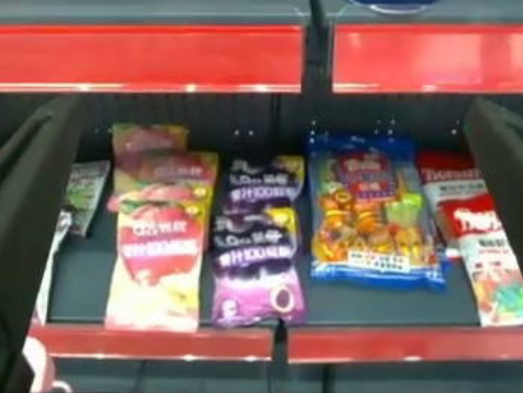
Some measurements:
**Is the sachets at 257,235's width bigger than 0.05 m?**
yes

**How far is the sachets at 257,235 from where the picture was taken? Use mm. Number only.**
641

